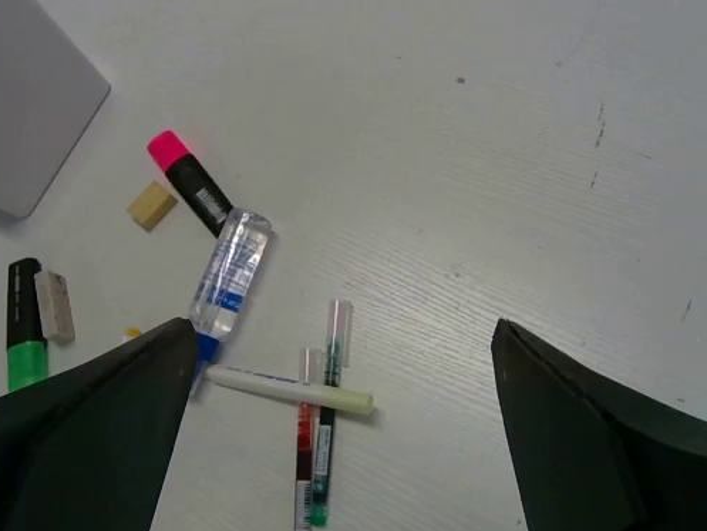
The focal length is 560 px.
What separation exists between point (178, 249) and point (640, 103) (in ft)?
1.169

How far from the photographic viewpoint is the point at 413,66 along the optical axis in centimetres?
44.2

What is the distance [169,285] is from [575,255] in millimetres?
289

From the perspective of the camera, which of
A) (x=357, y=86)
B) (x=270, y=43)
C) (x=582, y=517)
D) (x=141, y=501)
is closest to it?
(x=582, y=517)

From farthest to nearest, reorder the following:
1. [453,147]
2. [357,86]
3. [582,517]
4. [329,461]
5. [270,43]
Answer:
[270,43], [357,86], [453,147], [329,461], [582,517]

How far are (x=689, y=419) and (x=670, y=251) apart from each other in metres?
0.312

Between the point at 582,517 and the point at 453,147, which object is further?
the point at 453,147

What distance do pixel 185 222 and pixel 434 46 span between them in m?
0.241

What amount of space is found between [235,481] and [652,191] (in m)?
0.336

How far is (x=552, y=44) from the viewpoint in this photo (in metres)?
0.422

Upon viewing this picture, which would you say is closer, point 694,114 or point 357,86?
point 694,114

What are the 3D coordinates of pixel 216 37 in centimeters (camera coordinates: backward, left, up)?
(-49.5, 12.1, 20.1)

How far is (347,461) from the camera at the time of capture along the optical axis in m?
0.349

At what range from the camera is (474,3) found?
450mm

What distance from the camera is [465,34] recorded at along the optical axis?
0.442 m

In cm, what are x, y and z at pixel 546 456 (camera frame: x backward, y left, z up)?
(-10.6, -3.7, -3.7)

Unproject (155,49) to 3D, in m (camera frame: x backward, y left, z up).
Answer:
(-0.506, 0.178, 0.195)

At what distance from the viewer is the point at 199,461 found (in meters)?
0.369

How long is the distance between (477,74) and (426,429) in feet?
0.875

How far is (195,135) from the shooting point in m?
0.462

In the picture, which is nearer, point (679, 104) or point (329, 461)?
point (329, 461)

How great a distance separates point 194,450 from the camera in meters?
0.372

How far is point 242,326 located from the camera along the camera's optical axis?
39.5 cm
